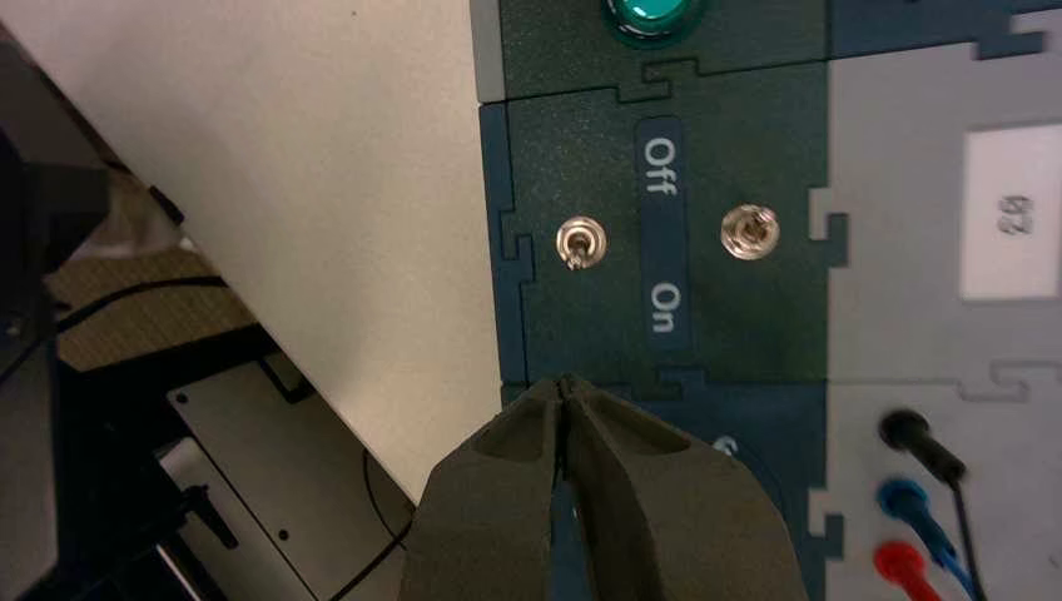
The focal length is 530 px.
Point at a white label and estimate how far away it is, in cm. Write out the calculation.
Location: (1012, 205)
Endpoints: (1011, 129), (1011, 298)
Size in pixels = 298 − 129 = 169 px
Physical size ≈ 5.1 cm
Depth = focal length × physical size / size in pixels = 530 × 5.1 / 169 = 16.0 cm
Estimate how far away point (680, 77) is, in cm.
17.4
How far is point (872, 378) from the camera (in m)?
0.174
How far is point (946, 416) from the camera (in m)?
0.170
